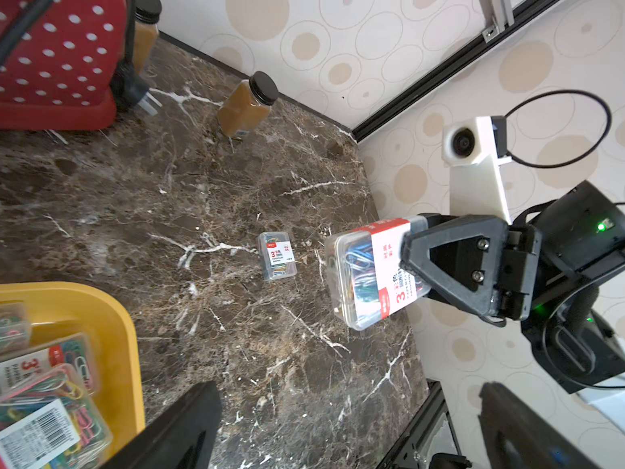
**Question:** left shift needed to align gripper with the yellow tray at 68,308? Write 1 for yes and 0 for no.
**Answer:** 1

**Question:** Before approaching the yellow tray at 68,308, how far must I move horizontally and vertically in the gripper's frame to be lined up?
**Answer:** 23.4 cm to the left, 6.0 cm down

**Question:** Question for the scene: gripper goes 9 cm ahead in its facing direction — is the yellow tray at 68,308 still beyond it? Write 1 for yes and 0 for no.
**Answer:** 1

